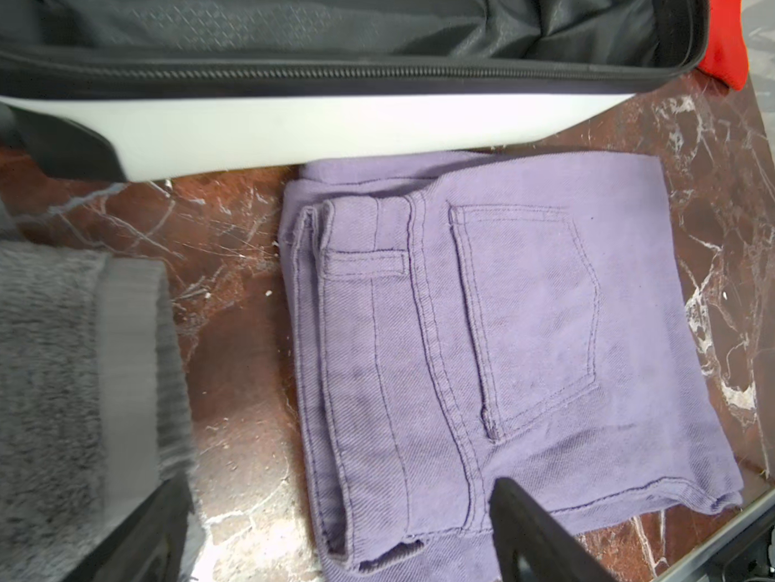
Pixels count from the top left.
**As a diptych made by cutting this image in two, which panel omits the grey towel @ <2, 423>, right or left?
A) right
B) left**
A) right

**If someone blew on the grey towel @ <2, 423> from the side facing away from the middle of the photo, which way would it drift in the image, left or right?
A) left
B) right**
B) right

